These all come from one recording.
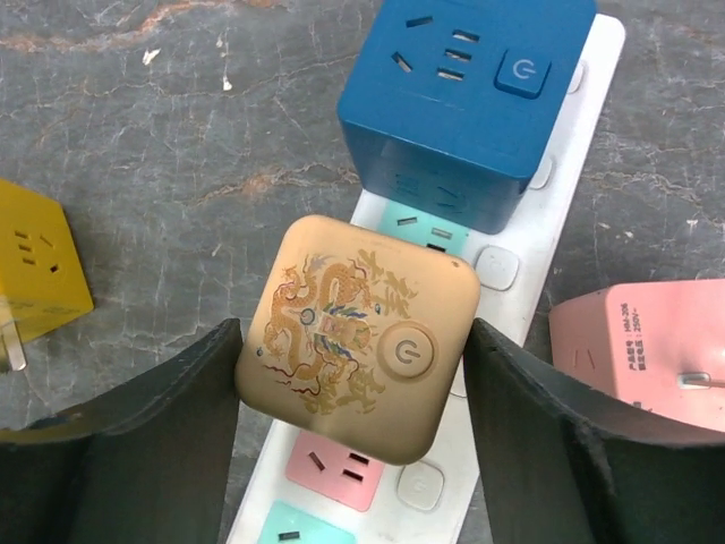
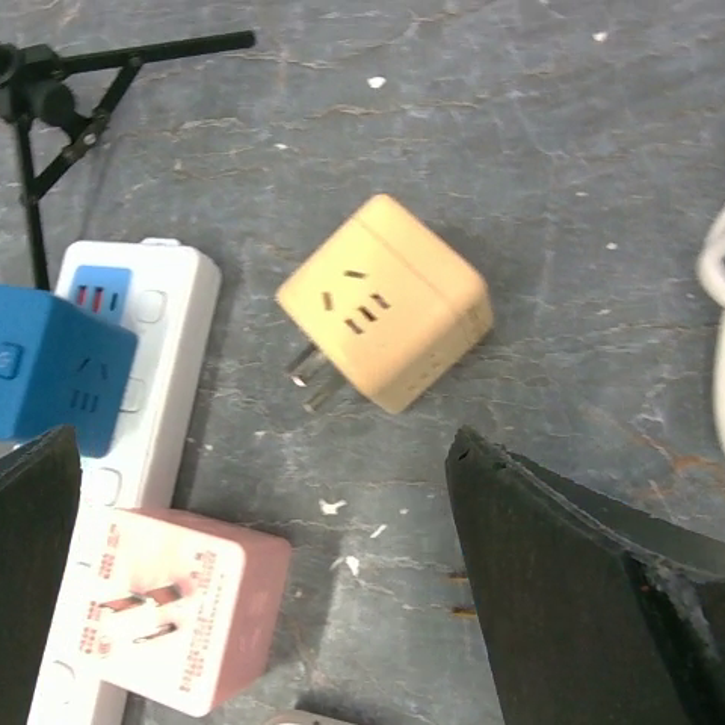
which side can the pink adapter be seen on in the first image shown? right
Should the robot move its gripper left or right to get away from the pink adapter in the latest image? right
